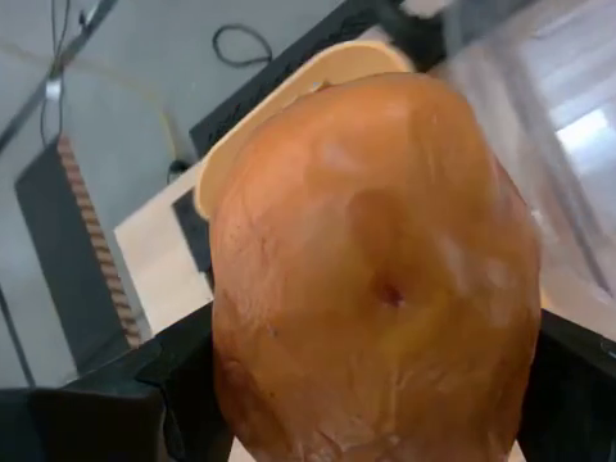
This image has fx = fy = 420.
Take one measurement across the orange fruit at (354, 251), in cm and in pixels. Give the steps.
Actual size ≈ 5.5 cm
Edge pixels: (211, 251), (539, 251)
Size in the image = 539 - 211 = 328 px
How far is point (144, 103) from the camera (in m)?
1.580
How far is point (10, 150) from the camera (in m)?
2.051
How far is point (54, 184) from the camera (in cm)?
190.0
